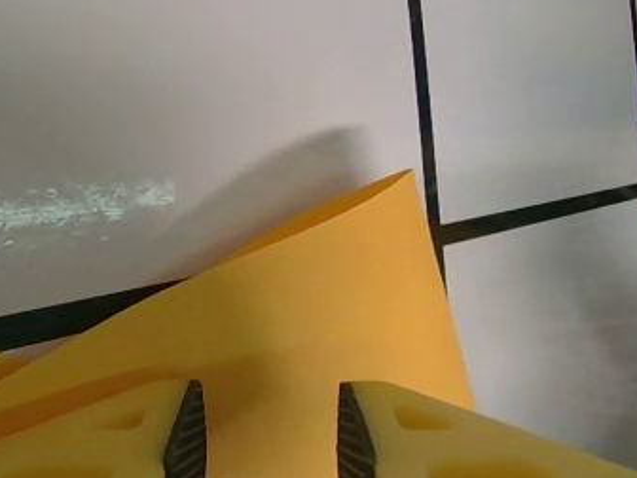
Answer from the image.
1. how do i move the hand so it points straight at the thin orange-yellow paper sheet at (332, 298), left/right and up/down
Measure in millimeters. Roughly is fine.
right: 9 mm, up: 0 mm
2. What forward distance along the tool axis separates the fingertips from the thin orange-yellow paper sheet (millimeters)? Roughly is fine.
23 mm
